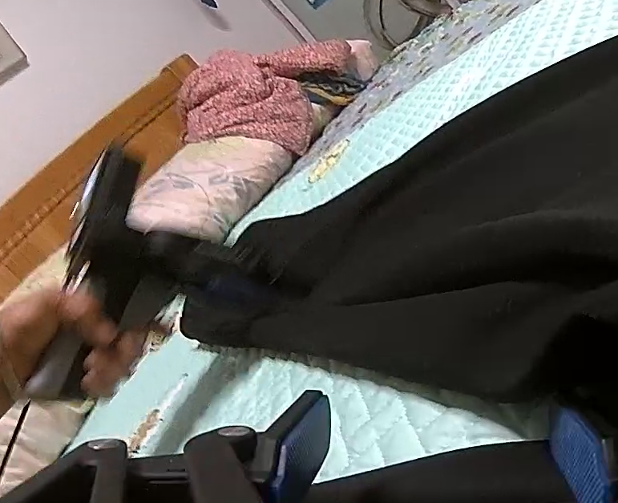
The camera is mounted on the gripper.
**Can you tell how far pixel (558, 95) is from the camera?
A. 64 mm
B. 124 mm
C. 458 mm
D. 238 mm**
D. 238 mm

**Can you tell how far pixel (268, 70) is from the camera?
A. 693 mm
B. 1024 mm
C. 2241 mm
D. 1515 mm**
D. 1515 mm

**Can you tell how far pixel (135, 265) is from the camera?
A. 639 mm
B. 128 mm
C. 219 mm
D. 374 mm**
D. 374 mm

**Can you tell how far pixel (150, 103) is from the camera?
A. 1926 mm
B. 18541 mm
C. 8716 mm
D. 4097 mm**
A. 1926 mm

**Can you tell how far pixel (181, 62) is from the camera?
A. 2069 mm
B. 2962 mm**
A. 2069 mm

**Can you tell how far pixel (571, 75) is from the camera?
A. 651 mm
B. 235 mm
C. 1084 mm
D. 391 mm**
B. 235 mm

